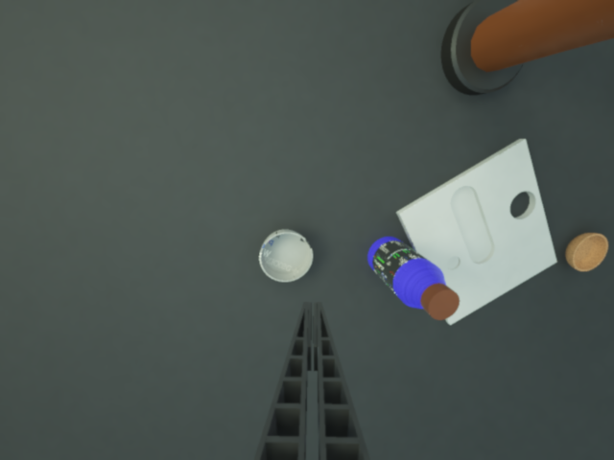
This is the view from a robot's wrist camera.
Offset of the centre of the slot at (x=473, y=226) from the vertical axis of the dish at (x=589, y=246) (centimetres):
19
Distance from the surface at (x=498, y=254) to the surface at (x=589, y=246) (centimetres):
15
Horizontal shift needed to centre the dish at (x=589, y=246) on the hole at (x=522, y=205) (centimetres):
14
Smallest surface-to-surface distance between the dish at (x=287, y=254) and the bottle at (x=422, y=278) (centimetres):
8
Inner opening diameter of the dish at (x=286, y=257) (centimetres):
6
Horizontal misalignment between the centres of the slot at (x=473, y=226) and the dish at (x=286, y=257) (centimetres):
24
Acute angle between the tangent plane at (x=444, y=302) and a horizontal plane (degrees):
0
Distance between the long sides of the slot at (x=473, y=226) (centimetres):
4
